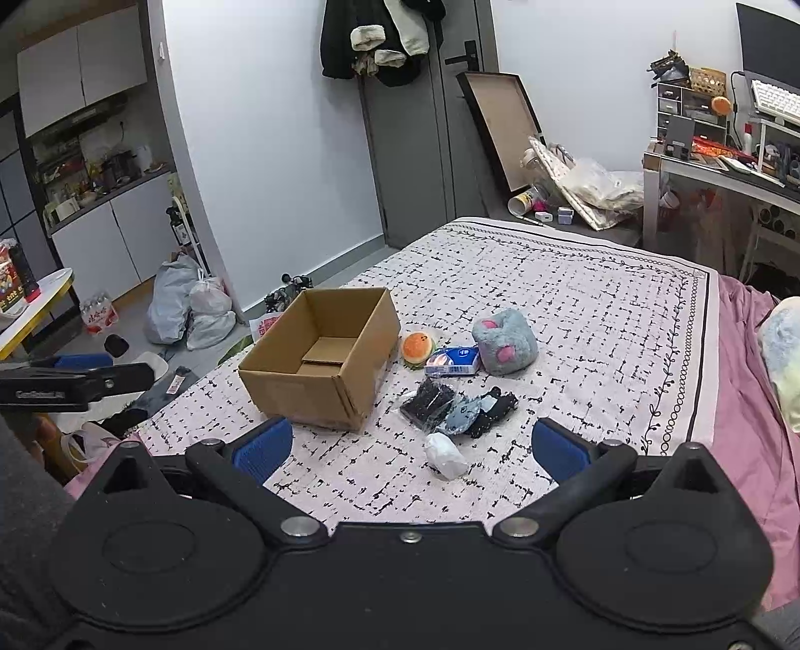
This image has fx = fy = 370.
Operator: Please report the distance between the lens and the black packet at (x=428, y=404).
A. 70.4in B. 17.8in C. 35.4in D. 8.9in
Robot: B
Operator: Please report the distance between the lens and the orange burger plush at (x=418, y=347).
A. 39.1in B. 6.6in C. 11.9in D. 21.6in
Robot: D
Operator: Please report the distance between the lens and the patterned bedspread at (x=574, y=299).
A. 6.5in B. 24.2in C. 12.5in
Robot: B
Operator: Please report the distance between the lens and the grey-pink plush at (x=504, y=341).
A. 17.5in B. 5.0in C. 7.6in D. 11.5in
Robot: A
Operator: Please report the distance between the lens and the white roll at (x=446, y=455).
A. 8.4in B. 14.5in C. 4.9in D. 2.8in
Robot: B
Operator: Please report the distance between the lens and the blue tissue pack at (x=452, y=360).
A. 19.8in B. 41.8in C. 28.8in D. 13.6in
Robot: A
